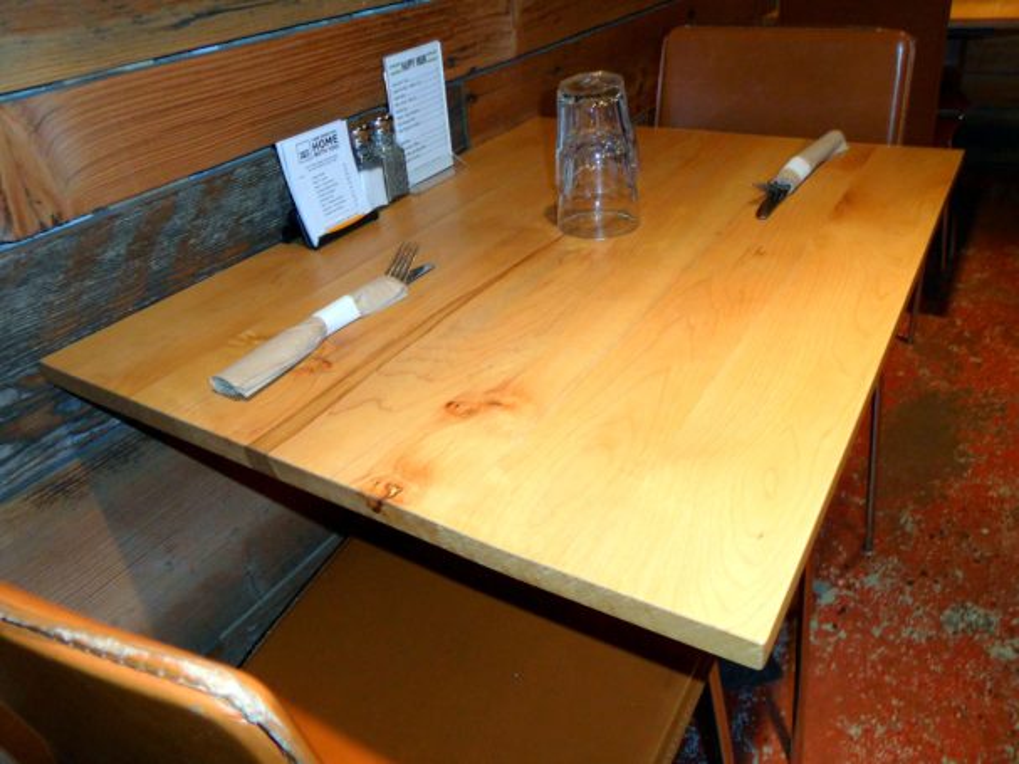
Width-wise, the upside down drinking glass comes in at 80 mm.
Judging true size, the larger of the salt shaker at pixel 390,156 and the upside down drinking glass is the upside down drinking glass.
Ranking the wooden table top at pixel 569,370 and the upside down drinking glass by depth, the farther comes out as the upside down drinking glass.
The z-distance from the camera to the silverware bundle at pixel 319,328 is 902 mm.
